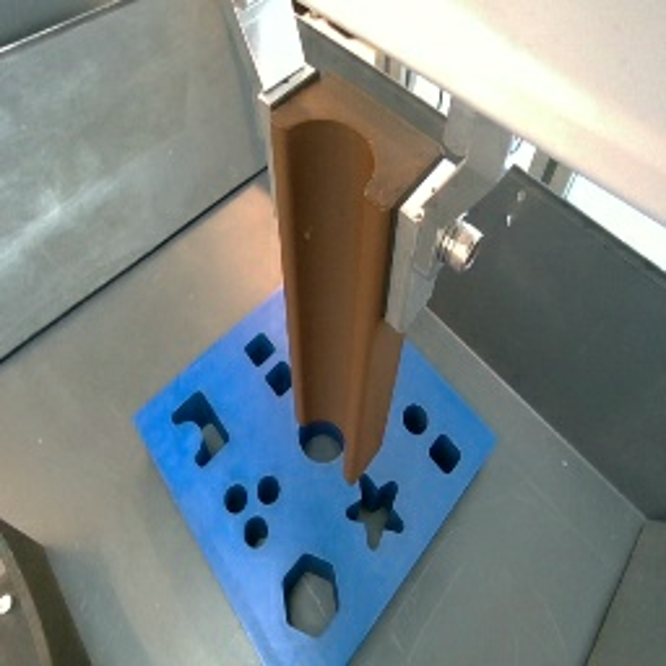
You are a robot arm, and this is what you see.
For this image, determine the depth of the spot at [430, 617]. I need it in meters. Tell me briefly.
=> Along the camera's viewing axis, the spot at [430, 617] is 0.329 meters out.
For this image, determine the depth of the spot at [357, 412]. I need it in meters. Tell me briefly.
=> Along the camera's viewing axis, the spot at [357, 412] is 0.169 meters out.
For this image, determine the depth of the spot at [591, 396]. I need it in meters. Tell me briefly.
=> Along the camera's viewing axis, the spot at [591, 396] is 0.361 meters out.
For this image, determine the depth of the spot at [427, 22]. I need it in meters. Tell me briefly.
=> Along the camera's viewing axis, the spot at [427, 22] is 0.078 meters out.
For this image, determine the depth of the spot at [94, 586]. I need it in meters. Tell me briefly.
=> Along the camera's viewing axis, the spot at [94, 586] is 0.334 meters out.
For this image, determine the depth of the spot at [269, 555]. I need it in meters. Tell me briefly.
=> Along the camera's viewing axis, the spot at [269, 555] is 0.301 meters out.
